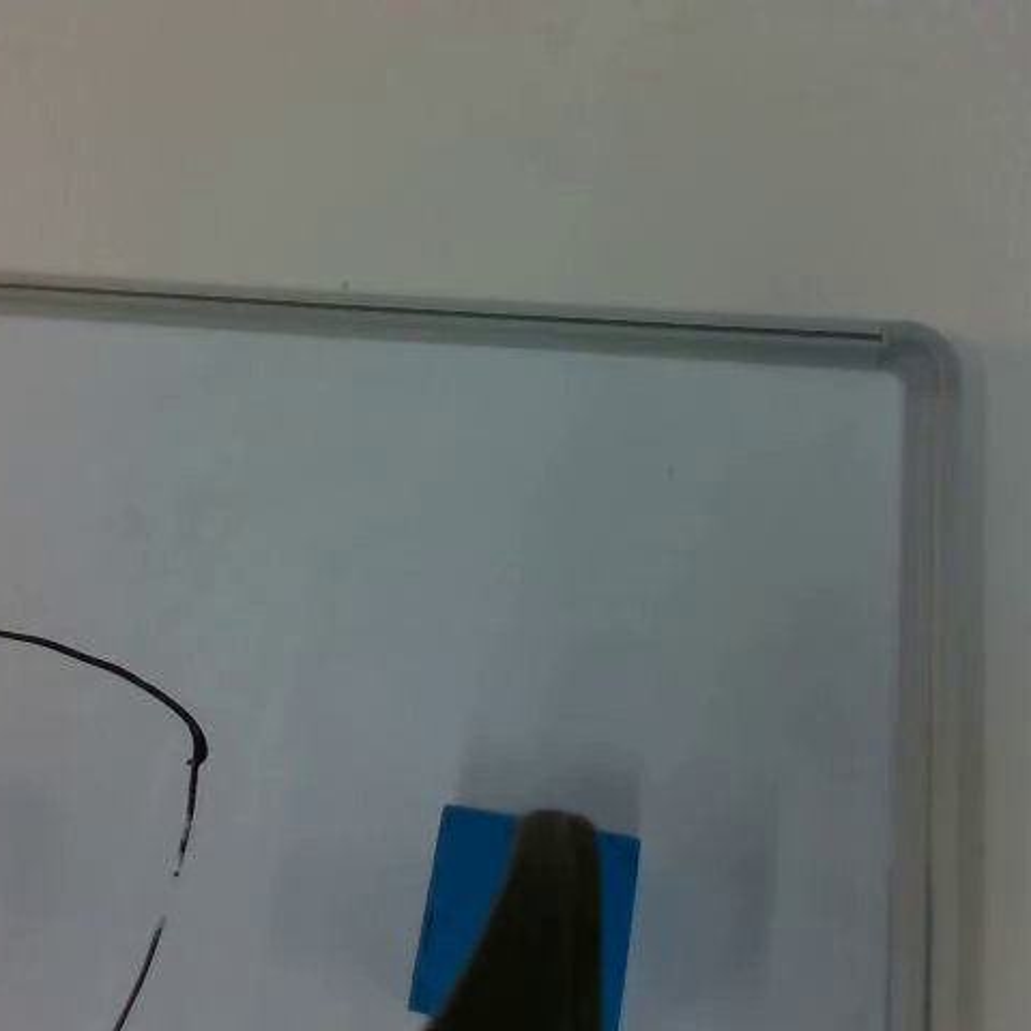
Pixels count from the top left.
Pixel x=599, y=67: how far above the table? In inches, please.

It's 0.0 in up.

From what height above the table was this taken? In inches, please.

It's 14.9 in up.

